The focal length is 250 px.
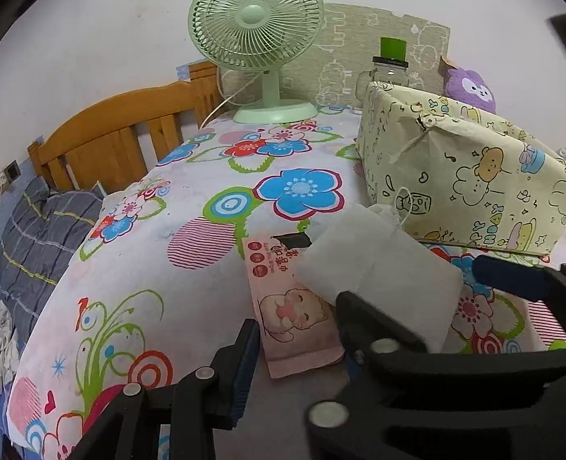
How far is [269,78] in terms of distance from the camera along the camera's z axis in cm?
43.3

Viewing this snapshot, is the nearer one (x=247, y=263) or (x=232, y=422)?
(x=232, y=422)

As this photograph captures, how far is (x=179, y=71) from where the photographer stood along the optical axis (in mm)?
525

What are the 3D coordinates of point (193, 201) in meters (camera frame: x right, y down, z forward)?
(-0.088, -0.030, 0.235)

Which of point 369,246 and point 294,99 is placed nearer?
point 369,246

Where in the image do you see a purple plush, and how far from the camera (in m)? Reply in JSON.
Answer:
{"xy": [471, 88], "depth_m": 0.379}

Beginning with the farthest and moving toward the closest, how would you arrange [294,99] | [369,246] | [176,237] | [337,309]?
[294,99], [176,237], [369,246], [337,309]

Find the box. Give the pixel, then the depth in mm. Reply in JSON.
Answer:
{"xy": [471, 182], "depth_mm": 121}

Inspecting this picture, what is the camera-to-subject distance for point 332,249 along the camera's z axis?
12.7 cm

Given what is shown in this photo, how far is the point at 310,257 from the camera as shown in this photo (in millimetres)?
125

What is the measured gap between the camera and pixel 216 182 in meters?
0.260

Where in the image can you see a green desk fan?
(256, 20)

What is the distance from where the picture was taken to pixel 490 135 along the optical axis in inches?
3.94

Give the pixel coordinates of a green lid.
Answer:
[393, 48]

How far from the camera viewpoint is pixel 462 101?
1.300ft

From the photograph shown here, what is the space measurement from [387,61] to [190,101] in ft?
1.525

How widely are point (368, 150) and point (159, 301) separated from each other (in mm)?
202

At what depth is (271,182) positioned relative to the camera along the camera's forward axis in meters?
0.250

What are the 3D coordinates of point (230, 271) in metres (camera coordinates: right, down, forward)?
(-0.035, 0.027, 0.161)

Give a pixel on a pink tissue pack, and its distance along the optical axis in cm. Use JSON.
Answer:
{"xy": [292, 303], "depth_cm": 12.7}

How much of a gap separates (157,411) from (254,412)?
51mm

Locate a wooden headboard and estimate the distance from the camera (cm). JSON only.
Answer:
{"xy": [113, 141], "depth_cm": 63.2}

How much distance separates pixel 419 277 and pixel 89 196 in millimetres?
909
